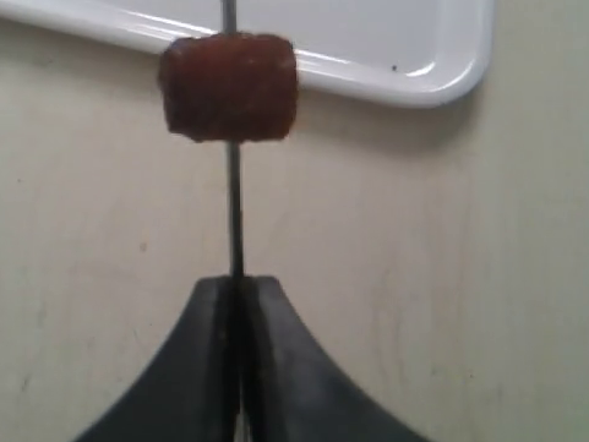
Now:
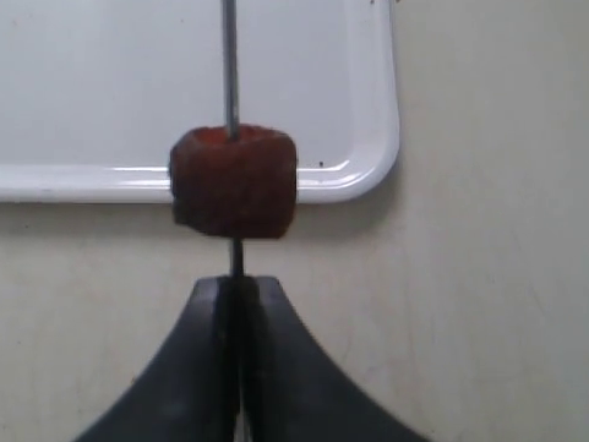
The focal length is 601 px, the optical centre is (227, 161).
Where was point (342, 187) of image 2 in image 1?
[418, 92]
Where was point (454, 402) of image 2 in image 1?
[500, 346]
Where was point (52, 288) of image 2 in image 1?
[67, 130]
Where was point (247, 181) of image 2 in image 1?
moved
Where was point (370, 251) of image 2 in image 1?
[433, 169]
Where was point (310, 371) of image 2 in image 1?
on the gripper
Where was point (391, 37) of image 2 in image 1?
out of view
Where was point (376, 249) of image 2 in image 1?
[440, 168]
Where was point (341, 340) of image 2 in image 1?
[383, 255]
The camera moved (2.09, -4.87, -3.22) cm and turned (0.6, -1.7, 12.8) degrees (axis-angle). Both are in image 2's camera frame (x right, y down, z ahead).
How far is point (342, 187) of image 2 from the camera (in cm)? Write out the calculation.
Same point in image 1: (418, 92)
Lens distortion: small
With the camera's turn undone = (418, 92) rotated by (-0.6, 1.7, -12.8) degrees = (418, 55)
Disparity in y = 55 - 187 = -132 px
Pixels from centre = 55 - 161 = -106 px
Depth = (focal length × move down - pixels from centre × move ahead) / disparity = (601 × (-4.87) - (-106) × (-3.22)) / (-132) = (-2926.87 - 341.32) / (-132) = -3268.19 / (-132) = 24.8 cm
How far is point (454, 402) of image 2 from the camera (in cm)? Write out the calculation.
Same point in image 1: (500, 346)
Lens distortion: small
With the camera's turn undone = (500, 346) rotated by (-0.6, 1.7, -12.8) degrees = (558, 287)
Disparity in y = 287 - 402 = -115 px
Pixels from centre = 287 - 161 = 126 px
Depth = (focal length × move down - pixels from centre × move ahead) / disparity = (601 × (-4.87) - 126 × (-3.22)) / (-115) = (-2926.87 - (-405.72)) / (-115) = -2521.15 / (-115) = 21.9 cm
